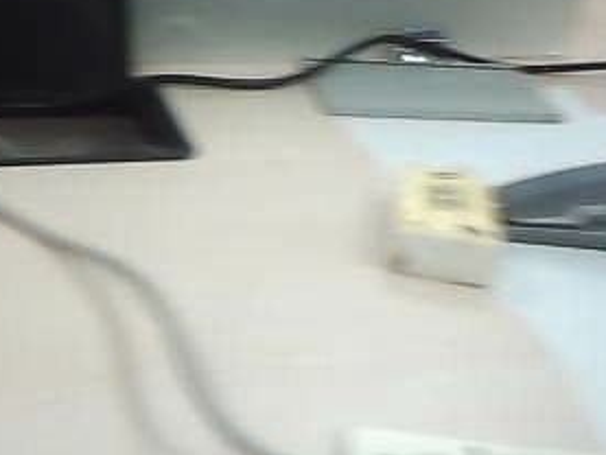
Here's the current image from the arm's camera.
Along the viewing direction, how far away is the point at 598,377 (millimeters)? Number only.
488
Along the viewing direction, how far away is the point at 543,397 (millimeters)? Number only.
468
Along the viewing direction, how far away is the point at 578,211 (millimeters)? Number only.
585
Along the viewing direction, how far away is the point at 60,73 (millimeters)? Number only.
655
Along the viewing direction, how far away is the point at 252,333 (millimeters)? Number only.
472
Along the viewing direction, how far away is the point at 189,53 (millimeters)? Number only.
739
